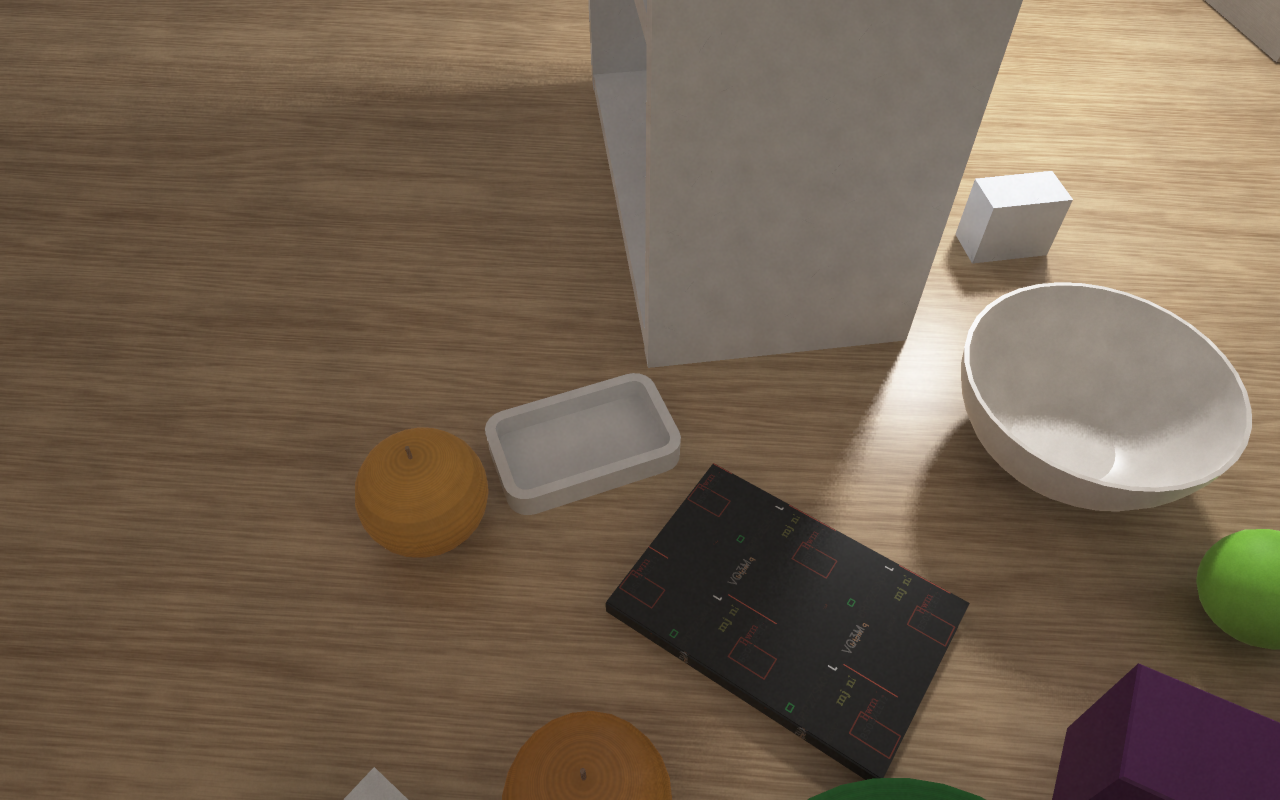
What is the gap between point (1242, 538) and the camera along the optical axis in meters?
0.516

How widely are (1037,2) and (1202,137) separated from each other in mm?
273

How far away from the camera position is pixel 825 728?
0.488 meters

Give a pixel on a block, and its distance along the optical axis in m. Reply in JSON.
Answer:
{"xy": [1012, 216], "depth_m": 0.706}

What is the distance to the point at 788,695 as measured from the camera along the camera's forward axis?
0.500m

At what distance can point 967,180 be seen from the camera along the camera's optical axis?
0.811m

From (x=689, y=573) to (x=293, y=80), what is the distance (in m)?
0.686

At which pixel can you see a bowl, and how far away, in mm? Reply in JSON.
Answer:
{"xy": [1101, 397], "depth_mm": 638}

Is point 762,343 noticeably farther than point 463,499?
Yes

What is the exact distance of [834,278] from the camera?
62.3 centimetres

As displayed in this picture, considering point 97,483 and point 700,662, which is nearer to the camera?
point 700,662

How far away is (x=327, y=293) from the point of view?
2.357 feet

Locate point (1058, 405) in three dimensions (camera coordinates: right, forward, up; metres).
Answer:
(0.301, 0.641, -0.004)

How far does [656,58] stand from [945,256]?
0.373 metres

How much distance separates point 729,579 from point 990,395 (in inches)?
9.48

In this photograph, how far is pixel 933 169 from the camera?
1.835 feet

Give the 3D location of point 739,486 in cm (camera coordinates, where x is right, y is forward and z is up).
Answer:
(6.6, 58.8, -5.7)

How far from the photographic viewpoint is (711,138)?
51.8 centimetres

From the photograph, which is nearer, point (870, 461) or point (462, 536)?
point (462, 536)
